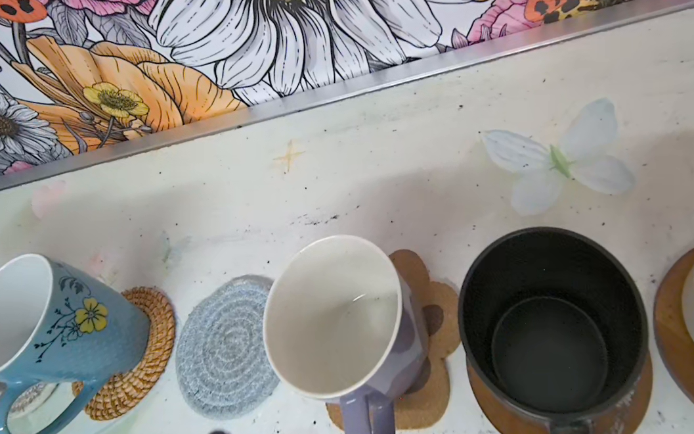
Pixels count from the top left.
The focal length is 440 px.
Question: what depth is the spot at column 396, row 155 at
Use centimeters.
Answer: about 39.8cm

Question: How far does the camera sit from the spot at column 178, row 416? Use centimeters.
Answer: about 37.9cm

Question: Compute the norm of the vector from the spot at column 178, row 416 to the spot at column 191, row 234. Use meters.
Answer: about 0.158m

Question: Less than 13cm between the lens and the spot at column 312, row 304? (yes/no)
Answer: no

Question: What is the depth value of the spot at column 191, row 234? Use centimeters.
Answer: about 45.8cm

